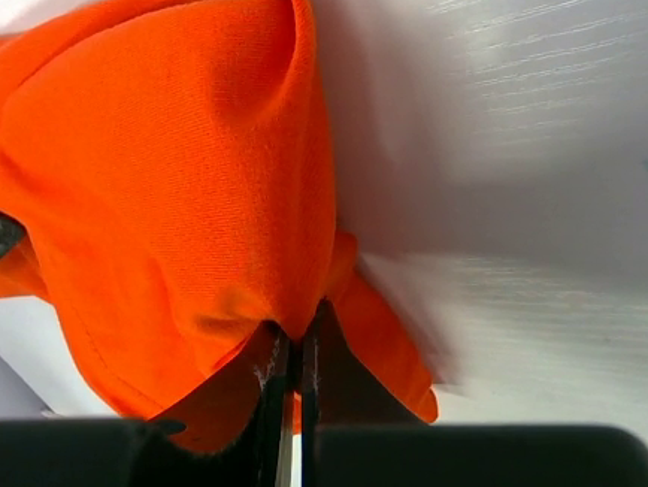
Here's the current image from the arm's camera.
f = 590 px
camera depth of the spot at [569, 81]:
0.097 metres
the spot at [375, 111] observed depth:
0.126 metres
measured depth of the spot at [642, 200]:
0.103 metres
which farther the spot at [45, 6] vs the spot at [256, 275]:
the spot at [45, 6]
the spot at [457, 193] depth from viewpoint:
0.127 metres
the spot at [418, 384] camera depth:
0.172 metres
